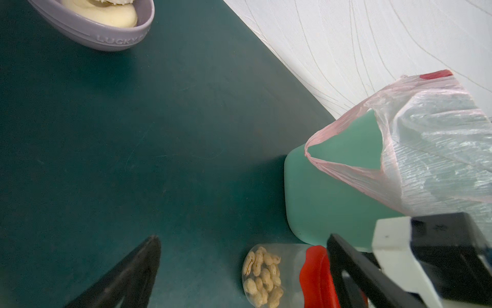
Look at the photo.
* **EE-frame vertical error the upright red-lidded jar at (266, 277):** Down 16.2 cm.
* **fingertips to the upright red-lidded jar at (266, 277) along approach axis:** 7.1 cm.
